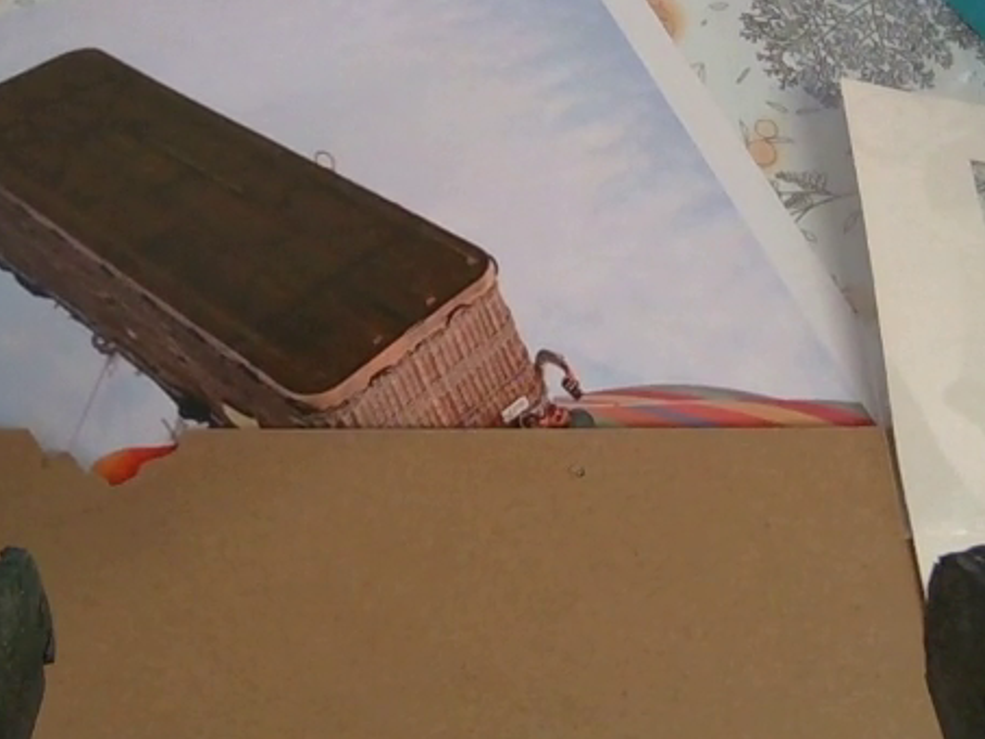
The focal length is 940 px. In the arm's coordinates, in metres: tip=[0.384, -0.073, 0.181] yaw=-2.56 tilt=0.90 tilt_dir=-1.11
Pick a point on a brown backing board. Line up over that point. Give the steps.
Brown backing board: pixel (409, 620)
Spot straight below the gripper: (392, 680)
Offset right in the picture ≈ 0.004 m
Offset up in the picture ≈ 0.015 m
Picture right, in the arm's axes = (cos(yaw), sin(yaw)) = (cos(-2.56), sin(-2.56)) = (-0.836, -0.549)
Picture up, in the arm's axes = (-sin(yaw), cos(yaw)) = (0.549, -0.836)
Move = offset right × picture right + offset up × picture up = 0.004 × (-0.836, -0.549) + 0.015 × (0.549, -0.836) = (0.005, -0.015) m
Target = tip + move = (0.384, -0.073) + (0.005, -0.015) = (0.389, -0.088) m
Distance to move = √(0.005² + (-0.015)²) = 0.016 m
Lined up to begin with (within 0.02 m)? 0.016 < 0.02, so yes
